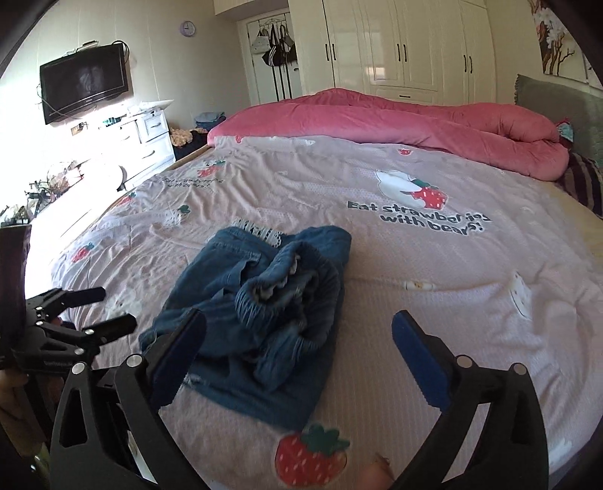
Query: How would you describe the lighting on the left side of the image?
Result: Very bright and overexposed
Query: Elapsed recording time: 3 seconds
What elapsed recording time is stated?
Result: The stated elapsed recording time is 3 seconds.
Query: Less than 8 cm from the camera: is that where the pants near x=264, y=313 is? Yes or no?
Result: No.
Query: Determine whether the point at x=216, y=84 is positioned at a distance of less than 500 cm from the camera. Yes or no?
Result: Yes.
Query: What's the distance from my viewpoint to the point at x=318, y=302 (cm)?
Result: Roughly 19.3 cm.
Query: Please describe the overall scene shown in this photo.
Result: The photo shows a bedroom with a large bed covered by a pale sheet printed with strawberries, and a crumpled blue denim garment lies on it. Black gripper parts are visible at the edges of the view. Pale cabinets, a wall-mounted screen and a white chest of drawers appear in the background.
Query: Given the rolled pink duvet near x=415, y=124 and the white dresser near x=151, y=132, return the one farther from the camera.
Result: The white dresser.
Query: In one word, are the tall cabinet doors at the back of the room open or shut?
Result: Shut
